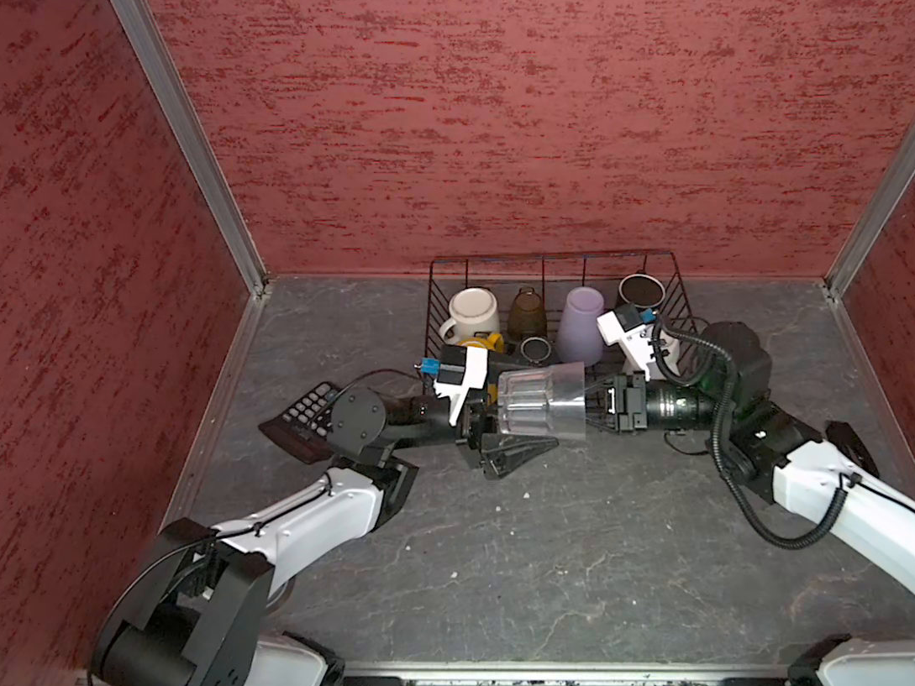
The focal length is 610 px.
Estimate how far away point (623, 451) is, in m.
1.002
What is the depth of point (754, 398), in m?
0.611
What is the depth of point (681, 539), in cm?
90.1
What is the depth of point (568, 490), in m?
0.949
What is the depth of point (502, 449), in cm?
61.1
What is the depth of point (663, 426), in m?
0.671
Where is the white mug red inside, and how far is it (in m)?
(472, 311), 1.046 m
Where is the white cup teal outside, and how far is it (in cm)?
(536, 348), 95.6 cm
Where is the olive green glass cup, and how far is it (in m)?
(527, 313), 1.054 m
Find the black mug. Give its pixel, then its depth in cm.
(646, 290), 106.4 cm
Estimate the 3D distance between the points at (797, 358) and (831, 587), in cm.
42.1
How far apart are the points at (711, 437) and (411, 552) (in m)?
0.490
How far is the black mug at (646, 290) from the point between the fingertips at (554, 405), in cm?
47.4
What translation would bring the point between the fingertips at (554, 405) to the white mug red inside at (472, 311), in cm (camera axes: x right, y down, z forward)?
-11.9, -11.7, 39.0
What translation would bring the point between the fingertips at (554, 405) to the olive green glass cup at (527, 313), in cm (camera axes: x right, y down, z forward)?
-2.5, -11.4, 39.8
